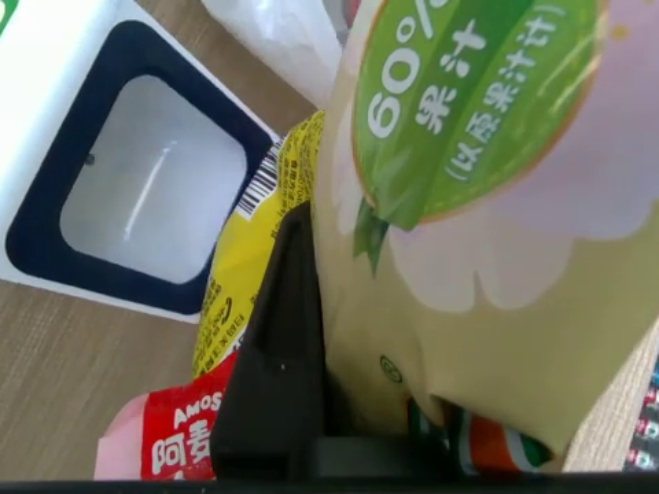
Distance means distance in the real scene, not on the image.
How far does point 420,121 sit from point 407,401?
0.04m

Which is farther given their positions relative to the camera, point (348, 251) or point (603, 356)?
point (348, 251)

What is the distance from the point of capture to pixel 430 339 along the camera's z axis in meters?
0.06

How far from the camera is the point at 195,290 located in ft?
0.59

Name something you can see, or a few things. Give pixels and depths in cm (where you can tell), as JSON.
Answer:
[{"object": "packet", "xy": [510, 206], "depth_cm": 5.4}, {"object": "scanner window", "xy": [125, 192]}]

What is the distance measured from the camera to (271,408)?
0.221 feet

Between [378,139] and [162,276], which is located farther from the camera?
[162,276]

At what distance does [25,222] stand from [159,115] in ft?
0.18

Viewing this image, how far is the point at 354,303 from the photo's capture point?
73 mm

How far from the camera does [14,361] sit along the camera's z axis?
18.6 centimetres

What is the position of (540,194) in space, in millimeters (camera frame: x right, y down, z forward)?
(24, -6, 52)

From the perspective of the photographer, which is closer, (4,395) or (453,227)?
(453,227)

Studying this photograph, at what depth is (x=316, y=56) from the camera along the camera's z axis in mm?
193

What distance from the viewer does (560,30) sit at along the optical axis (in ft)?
0.17

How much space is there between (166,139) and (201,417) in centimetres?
10.0

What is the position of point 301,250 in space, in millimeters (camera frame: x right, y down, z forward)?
(-6, 1, 93)

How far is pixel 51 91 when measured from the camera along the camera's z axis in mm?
115

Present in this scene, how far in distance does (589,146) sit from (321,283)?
0.05 metres
